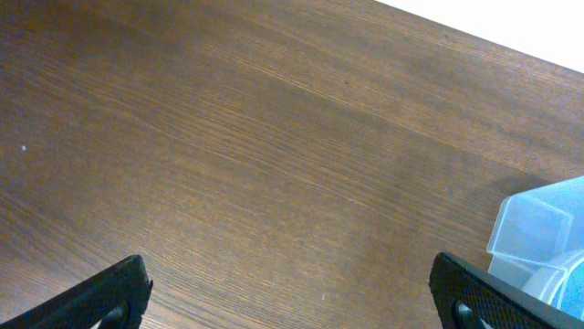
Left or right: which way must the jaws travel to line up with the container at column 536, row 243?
right
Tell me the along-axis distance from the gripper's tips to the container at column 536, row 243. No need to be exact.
7 inches
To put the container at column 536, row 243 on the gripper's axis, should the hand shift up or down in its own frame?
down
